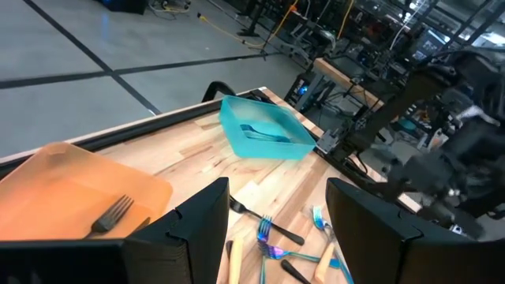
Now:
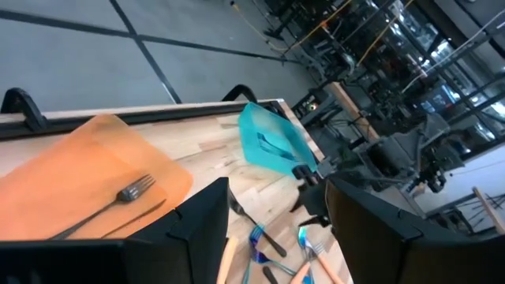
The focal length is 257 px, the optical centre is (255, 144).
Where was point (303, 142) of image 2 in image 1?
[296, 122]
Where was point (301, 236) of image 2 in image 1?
[316, 218]
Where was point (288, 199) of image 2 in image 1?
[294, 183]
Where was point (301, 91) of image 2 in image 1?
[289, 79]
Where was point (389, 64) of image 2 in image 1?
[370, 29]
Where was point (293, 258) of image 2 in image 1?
[313, 243]
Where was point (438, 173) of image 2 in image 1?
[449, 117]
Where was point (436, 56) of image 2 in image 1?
[415, 7]
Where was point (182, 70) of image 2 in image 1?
[166, 92]
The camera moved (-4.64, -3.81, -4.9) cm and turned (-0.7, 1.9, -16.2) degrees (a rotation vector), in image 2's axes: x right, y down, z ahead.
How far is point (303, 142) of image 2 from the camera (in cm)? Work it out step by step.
In image 1: (296, 122)
Lens distortion: small
With the camera's turn undone = (296, 122) rotated by (0.7, -1.9, 16.2) degrees = (292, 130)
Disparity in y = 130 - 142 = -12 px
Pixels from centre = 130 - 144 = -14 px
Depth = (focal length * move down - pixels from centre * move ahead) / disparity = (257 * (-3.81) - (-14) * (-4.9)) / (-12) = (-979.17 - 68.6) / (-12) = -1047.77 / (-12) = 87.3 cm
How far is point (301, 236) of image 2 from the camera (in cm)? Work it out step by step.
In image 1: (316, 218)
Lens distortion: small
With the camera's turn undone = (316, 218) rotated by (0.7, -1.9, 16.2) degrees = (285, 227)
Disparity in x = 285 - 301 = -16 px
Pixels from centre = 285 - 255 = 30 px
Depth = (focal length * move right - pixels from centre * move ahead) / disparity = (257 * (-4.64) - 30 * (-4.9)) / (-16) = (-1192.48 - (-147)) / (-16) = -1045.48 / (-16) = 65.3 cm
